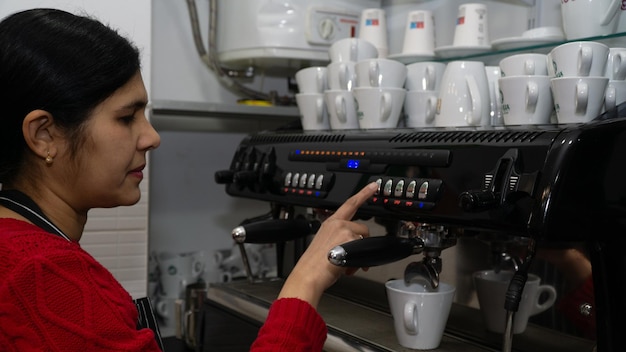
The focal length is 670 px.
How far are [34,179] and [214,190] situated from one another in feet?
3.33

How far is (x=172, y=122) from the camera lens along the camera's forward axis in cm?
168

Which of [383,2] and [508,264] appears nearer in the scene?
[508,264]

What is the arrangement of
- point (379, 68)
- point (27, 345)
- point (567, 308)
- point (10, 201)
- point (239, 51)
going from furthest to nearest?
point (239, 51) > point (379, 68) > point (567, 308) > point (10, 201) > point (27, 345)

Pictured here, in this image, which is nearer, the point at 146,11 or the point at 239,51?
the point at 146,11

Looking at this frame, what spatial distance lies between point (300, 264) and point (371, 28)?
0.71 meters

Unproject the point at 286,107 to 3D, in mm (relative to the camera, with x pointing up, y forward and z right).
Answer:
(158, 1551, -61)

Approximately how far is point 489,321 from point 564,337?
0.10 metres

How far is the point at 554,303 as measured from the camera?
0.88m

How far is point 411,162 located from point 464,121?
166 mm

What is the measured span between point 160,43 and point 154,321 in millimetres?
906

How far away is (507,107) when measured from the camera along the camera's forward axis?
0.85 metres

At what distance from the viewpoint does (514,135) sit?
0.72 meters

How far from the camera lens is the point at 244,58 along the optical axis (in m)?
1.47

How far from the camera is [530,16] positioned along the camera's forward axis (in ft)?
3.86

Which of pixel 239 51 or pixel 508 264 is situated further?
pixel 239 51

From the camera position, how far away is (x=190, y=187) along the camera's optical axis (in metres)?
1.71

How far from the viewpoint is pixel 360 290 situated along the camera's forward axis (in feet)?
3.68

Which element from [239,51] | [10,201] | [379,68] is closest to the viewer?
[10,201]

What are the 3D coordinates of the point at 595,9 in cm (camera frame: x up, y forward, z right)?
(22, 89, 37)

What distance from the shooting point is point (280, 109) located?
152cm

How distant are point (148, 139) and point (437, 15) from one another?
0.84 metres

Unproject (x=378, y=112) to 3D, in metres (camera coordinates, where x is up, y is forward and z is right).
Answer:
(0.10, 1.03, 0.10)
